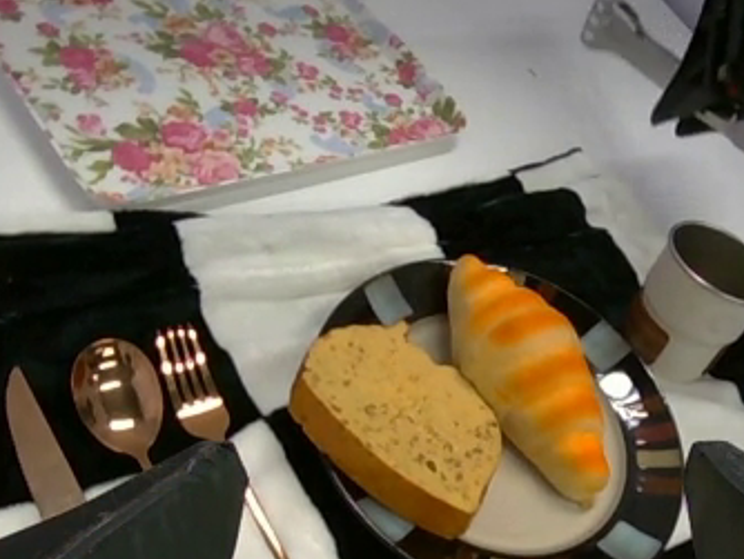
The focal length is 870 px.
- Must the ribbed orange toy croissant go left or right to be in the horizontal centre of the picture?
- Left.
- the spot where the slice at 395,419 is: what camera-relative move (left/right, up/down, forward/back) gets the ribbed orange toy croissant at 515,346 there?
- Left by 60 mm, down by 37 mm, back by 42 mm.
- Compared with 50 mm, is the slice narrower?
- No.
